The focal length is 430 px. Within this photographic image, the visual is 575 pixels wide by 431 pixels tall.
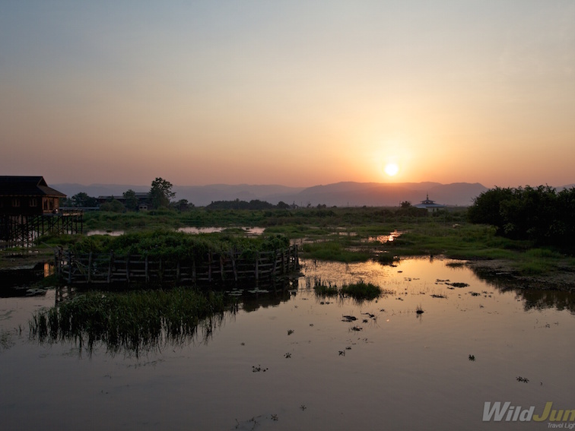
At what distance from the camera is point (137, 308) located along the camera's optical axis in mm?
15196

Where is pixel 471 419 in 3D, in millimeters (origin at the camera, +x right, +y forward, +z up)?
(3926, 9033, -4341)

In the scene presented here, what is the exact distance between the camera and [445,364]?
1165 cm

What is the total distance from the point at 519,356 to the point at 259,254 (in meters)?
14.0

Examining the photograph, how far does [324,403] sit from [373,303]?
9010 millimetres

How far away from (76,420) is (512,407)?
9508mm

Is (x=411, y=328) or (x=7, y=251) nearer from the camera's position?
(x=411, y=328)

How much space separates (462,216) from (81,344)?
3036 inches

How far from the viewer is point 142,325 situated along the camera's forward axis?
45.9 ft

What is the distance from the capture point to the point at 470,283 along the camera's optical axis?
22.8 metres

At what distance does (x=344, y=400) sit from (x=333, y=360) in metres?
2.19

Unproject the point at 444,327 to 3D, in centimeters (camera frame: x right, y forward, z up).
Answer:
(548, 1482, -391)

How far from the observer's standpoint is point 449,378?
35.3ft

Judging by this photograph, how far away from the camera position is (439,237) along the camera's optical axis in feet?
141

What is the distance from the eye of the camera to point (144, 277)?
21.9m

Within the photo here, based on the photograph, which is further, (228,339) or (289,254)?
(289,254)

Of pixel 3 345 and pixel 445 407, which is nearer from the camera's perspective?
pixel 445 407

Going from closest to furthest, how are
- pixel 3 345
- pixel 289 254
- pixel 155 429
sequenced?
pixel 155 429 → pixel 3 345 → pixel 289 254

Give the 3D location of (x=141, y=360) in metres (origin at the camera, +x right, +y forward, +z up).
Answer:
(-4.14, 12.15, -4.13)

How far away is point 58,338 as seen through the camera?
13.9 meters

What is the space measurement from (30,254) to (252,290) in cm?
2237

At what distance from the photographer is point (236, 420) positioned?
909 cm

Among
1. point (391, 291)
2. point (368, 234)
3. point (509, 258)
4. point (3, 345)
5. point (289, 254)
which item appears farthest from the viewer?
point (368, 234)
